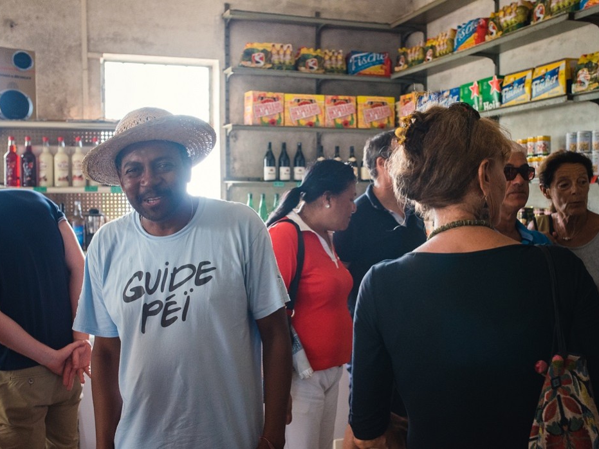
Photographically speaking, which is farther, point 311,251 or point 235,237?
point 311,251

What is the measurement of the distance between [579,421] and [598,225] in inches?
61.1

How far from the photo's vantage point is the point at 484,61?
4897mm

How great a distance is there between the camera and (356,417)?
1.26 meters

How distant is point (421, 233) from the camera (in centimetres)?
274

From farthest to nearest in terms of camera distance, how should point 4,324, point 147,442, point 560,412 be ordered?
point 4,324 > point 147,442 > point 560,412

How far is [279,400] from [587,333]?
865 millimetres

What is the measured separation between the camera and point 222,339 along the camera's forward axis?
1.55 metres

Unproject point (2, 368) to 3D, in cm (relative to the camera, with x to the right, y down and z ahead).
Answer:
(-115, 56, 229)

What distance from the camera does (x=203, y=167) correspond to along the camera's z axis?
5.75m

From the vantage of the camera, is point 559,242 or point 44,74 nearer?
point 559,242

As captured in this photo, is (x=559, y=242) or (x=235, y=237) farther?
(x=559, y=242)

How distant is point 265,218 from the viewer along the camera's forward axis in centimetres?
552

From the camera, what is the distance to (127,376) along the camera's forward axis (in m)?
1.59

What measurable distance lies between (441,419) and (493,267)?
31cm

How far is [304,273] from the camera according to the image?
2402 mm

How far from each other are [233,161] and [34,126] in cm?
183

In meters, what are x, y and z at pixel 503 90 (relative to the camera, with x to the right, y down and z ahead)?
(1.43, -0.94, 4.11)

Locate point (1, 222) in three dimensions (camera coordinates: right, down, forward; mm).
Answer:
(-1131, -9, 2255)

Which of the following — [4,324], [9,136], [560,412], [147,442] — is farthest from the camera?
[9,136]

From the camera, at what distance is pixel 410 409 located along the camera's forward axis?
118 centimetres

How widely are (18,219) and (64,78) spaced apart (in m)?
3.17

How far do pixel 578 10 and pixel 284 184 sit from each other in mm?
2797
